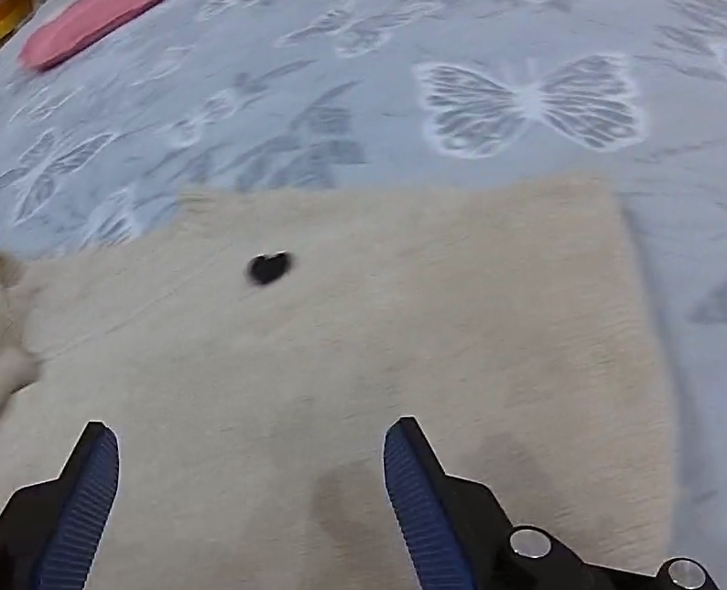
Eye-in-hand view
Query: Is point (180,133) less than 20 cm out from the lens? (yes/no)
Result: no
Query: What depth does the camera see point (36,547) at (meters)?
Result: 0.068
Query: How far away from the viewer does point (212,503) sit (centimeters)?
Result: 18.1
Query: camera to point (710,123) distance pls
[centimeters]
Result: 23.9
